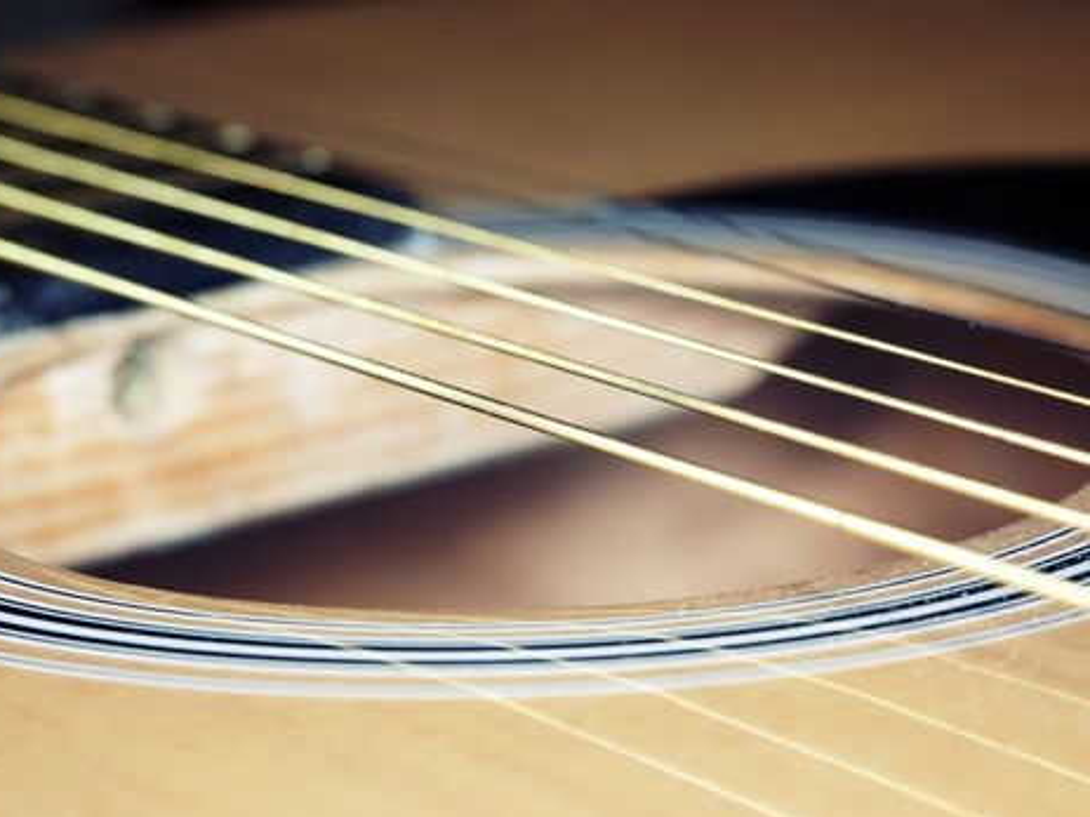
depth from camera for the sound hole @ column 643, row 509 -> The sound hole @ column 643, row 509 sits about 10.2 inches away.
